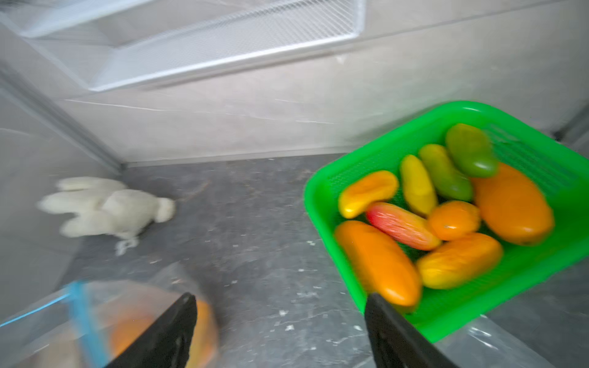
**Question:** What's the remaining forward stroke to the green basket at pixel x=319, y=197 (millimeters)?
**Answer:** 261mm

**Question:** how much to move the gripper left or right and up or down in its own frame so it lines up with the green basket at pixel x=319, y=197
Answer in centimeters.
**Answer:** 6.1cm right, 9.7cm down

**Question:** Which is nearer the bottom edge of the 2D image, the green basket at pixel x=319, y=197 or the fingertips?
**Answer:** the fingertips

